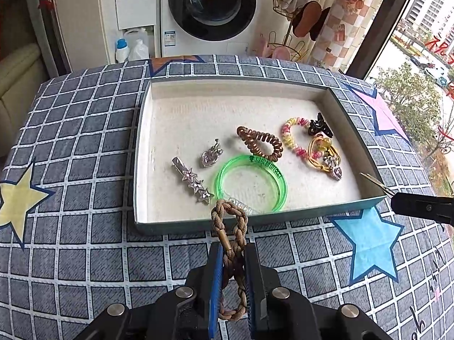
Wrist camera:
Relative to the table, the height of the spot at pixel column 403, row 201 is 10.4 centimeters.
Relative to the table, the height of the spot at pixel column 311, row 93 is 1.5 centimeters.
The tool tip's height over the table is 8.5 centimeters.
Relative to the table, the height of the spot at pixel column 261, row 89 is 1.5 centimeters.
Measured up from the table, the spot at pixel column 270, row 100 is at 0.0 centimeters.
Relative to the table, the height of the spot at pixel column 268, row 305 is 13.6 centimeters.
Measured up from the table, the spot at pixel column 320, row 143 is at 1.6 centimeters.
